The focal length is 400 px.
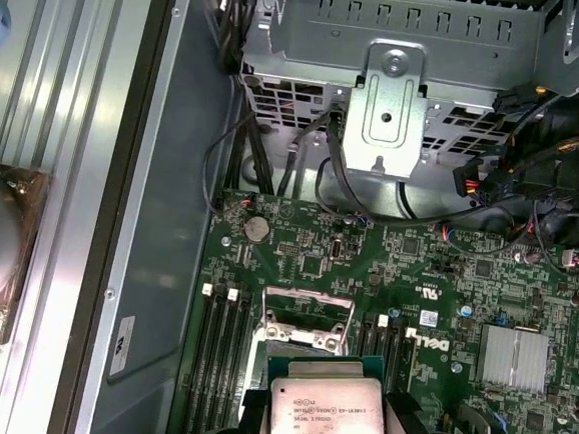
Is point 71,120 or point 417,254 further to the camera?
point 71,120

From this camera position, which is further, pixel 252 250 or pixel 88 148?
pixel 88 148

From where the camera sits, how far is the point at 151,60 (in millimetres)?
189

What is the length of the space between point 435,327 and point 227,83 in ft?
0.82

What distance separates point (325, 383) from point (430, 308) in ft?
0.64

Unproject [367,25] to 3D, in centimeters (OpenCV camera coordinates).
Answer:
(5.0, -12.3, 25.8)

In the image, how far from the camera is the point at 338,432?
5.38 inches

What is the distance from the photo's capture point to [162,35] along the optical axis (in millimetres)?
191

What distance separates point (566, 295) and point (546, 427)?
10.0cm

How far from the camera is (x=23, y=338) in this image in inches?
13.64

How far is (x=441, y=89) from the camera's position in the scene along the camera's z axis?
25.1 cm

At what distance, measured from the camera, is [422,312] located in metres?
0.31

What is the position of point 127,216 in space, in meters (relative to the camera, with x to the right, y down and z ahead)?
(-0.073, 0.000, 0.178)

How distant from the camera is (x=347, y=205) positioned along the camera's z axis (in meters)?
0.33

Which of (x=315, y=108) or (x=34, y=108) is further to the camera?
(x=34, y=108)

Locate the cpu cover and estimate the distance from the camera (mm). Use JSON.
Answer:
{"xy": [308, 330], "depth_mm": 301}

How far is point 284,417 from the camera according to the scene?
0.453 ft

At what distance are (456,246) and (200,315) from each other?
0.21 meters
